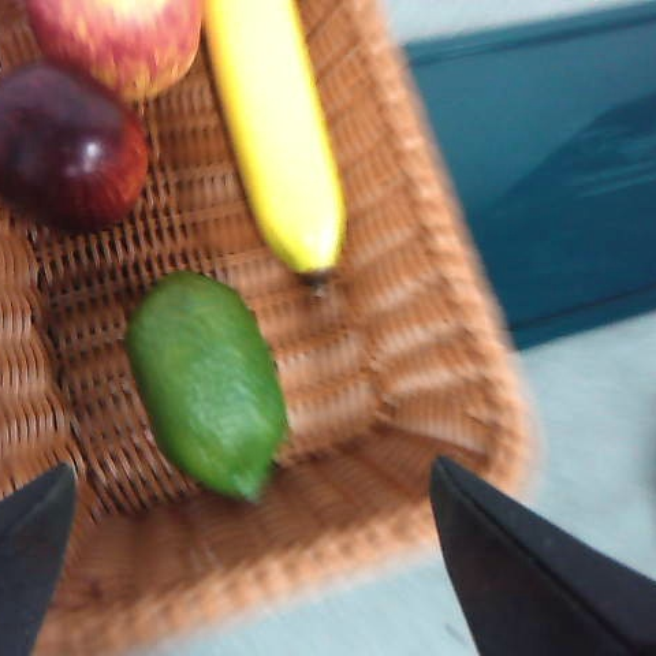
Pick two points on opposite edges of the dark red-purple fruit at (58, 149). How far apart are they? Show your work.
Physical span: about 5.4 cm
Opposite edges: (23, 211), (97, 84)
Span in pixels = sqrt((97 - 23)^2 + (211 - 84)^2) = 147 px
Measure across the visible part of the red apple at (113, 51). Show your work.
Physical span: about 6.0 cm
Opposite edges: (45, 51), (197, 51)
Span in pixels = 197 - 45 = 152 px
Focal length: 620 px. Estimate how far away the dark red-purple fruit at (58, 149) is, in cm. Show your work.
Distance from the camera = focal length * physical span / span in pixels = 620 * 5.4 / 147 = 22.8 cm
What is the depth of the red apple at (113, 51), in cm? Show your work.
Distance from the camera = focal length * physical span / span in pixels = 620 * 6.0 / 152 = 24.5 cm
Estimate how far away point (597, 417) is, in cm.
29.6
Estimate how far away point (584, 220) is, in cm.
31.6
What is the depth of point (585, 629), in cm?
7.4
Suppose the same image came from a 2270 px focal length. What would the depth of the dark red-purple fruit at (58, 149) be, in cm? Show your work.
Distance from the camera = focal length * physical span / span in pixels = 2270 * 5.4 / 147 = 83.4 cm
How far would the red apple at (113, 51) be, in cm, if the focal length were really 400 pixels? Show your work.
Distance from the camera = focal length * physical span / span in pixels = 400 * 6.0 / 152 = 15.8 cm
